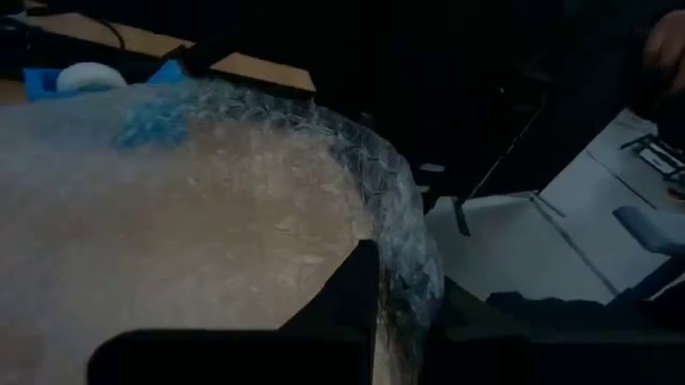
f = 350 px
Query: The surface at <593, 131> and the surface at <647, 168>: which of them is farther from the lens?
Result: Of the surface at <593, 131> and the surface at <647, 168>, the one with the larger depth is the surface at <647, 168>.
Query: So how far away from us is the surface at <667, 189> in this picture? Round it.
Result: The scene depth at the surface at <667, 189> is 269 cm.
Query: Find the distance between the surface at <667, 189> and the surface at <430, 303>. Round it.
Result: In the real scene, the surface at <667, 189> and the surface at <430, 303> are separated by 363 cm, point to point.
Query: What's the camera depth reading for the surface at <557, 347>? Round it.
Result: Measured from the camera, the surface at <557, 347> is 3 cm away.
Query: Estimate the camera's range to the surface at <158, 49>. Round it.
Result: The estimated depth of the surface at <158, 49> from the camera is 47 cm.
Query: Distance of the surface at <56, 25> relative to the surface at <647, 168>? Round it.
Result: Measured in 3D, the distance from the surface at <647, 168> to the surface at <56, 25> is 379 cm.
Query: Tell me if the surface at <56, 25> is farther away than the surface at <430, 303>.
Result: yes
